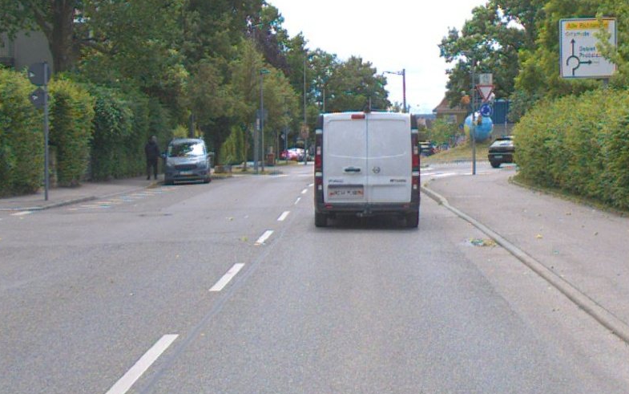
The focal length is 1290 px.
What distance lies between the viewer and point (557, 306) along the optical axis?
11706 millimetres

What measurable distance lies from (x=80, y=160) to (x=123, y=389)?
1442 inches

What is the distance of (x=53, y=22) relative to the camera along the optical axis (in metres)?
69.6

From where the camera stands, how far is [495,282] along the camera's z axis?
13591 millimetres

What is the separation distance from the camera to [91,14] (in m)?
64.4

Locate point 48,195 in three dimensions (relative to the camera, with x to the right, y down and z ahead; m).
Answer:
(-6.84, -0.06, 33.99)

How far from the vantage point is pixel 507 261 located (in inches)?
622

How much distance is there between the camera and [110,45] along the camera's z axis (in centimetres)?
6626

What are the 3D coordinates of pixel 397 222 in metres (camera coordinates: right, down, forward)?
(1.45, 0.42, 22.49)

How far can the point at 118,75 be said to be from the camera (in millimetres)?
54958

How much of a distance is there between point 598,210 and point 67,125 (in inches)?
889

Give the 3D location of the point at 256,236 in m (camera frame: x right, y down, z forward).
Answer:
(-0.88, 0.56, 19.73)

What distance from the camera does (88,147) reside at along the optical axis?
148 feet

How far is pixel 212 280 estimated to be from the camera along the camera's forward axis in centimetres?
1373

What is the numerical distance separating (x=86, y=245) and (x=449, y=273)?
22.6 feet
